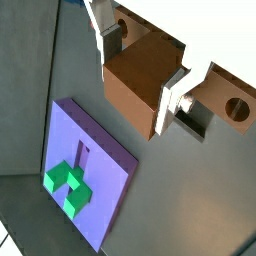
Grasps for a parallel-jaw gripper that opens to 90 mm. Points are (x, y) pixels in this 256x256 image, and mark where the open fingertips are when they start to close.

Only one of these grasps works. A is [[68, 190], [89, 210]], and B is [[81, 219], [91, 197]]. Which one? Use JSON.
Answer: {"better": "A", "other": "slips"}

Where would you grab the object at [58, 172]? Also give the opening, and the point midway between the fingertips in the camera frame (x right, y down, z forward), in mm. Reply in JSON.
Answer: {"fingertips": [[55, 156], [65, 193]], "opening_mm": 76, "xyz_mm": [-161, 87, 391]}

